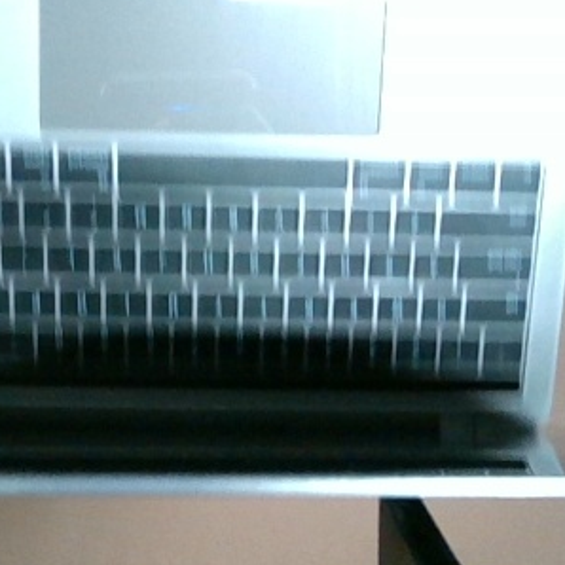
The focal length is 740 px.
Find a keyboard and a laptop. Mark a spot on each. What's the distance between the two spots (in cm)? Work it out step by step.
Keyboard: pixel (40, 264), depth ≈ 30.2 cm
Laptop: pixel (200, 160), depth ≈ 29.7 cm
Gap across the image ≈ 7.8 cm
Depth gap = 30.2 − 29.7 = 0.5 cm
Total distance = √(gap across the image² + depth gap²) = √(7.8² + 0.5²) = 7.8 cm
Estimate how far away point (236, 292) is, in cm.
30.7
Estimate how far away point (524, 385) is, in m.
0.319
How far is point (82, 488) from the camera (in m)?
0.291
